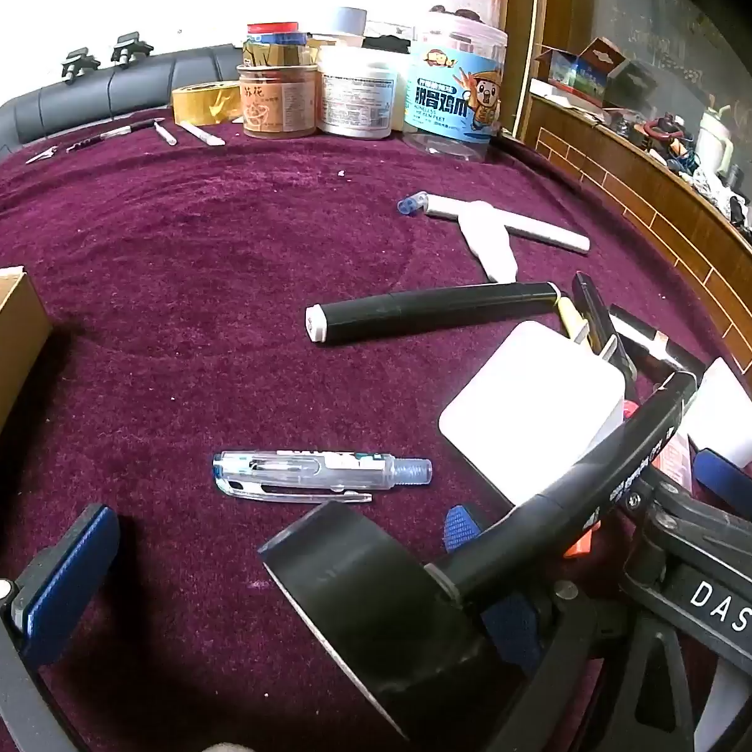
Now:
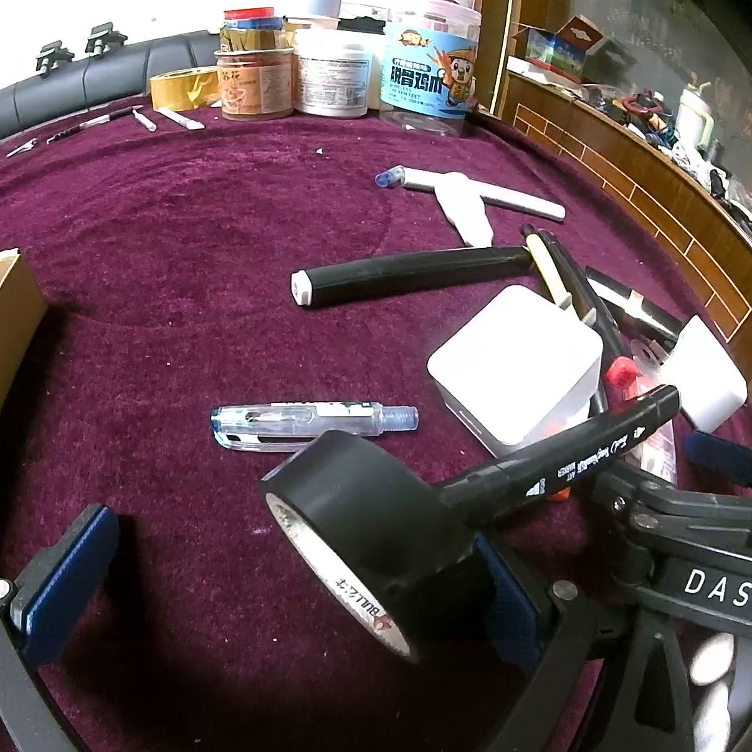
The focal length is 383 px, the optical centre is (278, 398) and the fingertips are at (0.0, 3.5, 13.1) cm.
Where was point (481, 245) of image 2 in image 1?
[504, 281]
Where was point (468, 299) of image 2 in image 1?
[489, 340]
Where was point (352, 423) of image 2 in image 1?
[362, 476]
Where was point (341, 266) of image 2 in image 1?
[359, 301]
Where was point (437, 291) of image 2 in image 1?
[457, 330]
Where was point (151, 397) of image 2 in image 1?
[152, 434]
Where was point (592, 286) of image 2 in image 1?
[615, 324]
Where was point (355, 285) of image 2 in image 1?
[372, 323]
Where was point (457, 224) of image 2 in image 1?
[480, 256]
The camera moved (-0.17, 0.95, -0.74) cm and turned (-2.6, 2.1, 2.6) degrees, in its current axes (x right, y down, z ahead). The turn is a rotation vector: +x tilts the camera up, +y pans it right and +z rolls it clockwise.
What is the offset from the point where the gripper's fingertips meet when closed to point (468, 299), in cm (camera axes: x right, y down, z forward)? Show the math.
Match in image 1: (489, 340)
Lens distortion: too large to triangulate
Depth ≈ 16.6 cm
Right of the camera ≈ 9.2 cm
Down from the camera ≈ -4.8 cm
From the fingertips = (right, down, depth) − fingertips = (9.2, -4.8, 16.6) − (0.0, 3.5, 13.1) = (9.2, -8.3, 3.5) cm
Is that point where the fingertips would close? no
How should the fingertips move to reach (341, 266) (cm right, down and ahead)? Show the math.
Match in image 1: (359, 301)
Lens distortion: too large to triangulate
Depth ≈ 15.6 cm
Right of the camera ≈ 2.7 cm
Down from the camera ≈ -5.7 cm
From the fingertips = (right, down, depth) − fingertips = (2.7, -5.7, 15.6) − (0.0, 3.5, 13.1) = (2.7, -9.2, 2.5) cm
Is that point where the fingertips would close? no
